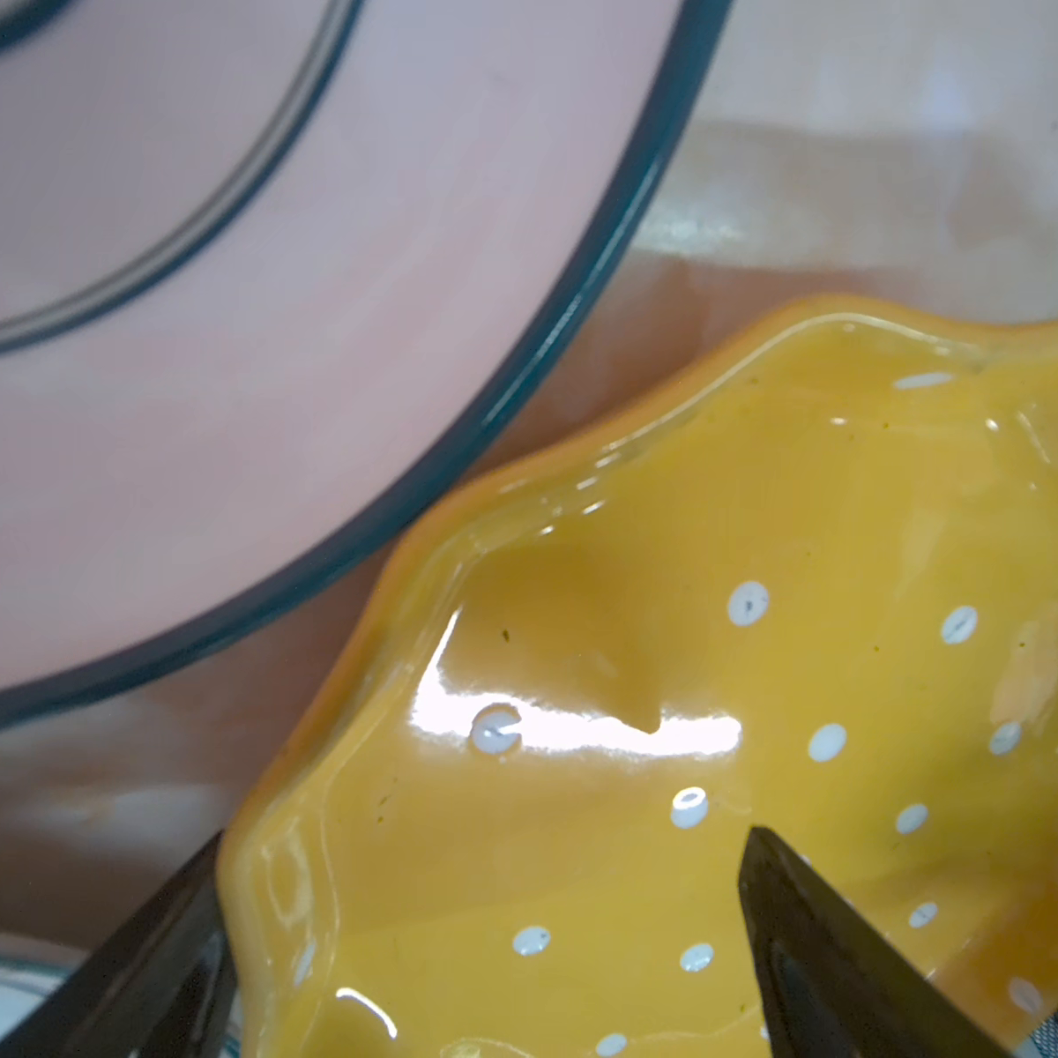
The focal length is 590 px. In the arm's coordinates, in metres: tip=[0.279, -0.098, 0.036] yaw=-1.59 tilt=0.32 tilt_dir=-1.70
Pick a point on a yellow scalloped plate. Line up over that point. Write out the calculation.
Yellow scalloped plate: pixel (866, 604)
Where the gripper would land: (467, 784)
Gap right in the image ≈ 0.079 m
Gap up in the image ≈ 0.023 m
Image right, in the arm's axes = (cos(yaw), sin(yaw)) = (cos(-1.59), sin(-1.59)) = (-0.019, -1.000)
Image up, in the arm's axes = (-sin(yaw), cos(yaw)) = (1.000, -0.019)
Move = gap right · image right + gap up · image up = 0.079 · (-0.019, -1.000) + 0.023 · (1.000, -0.019) = (0.021, -0.079) m
Goal = tip + move = (0.279, -0.098) + (0.021, -0.079) = (0.300, -0.177) m
Length of the move = √(0.021² + (-0.079)²) = 0.082 m
Lined up before the move (within 0.02 m)? 0.082 ≥ 0.02, so no
